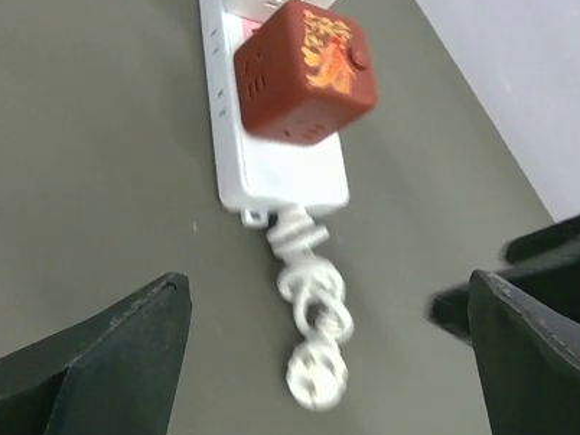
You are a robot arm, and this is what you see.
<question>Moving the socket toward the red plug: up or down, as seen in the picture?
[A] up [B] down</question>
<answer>A</answer>
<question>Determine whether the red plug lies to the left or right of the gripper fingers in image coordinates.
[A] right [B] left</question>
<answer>B</answer>
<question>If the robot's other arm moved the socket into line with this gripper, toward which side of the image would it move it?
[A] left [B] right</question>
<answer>B</answer>
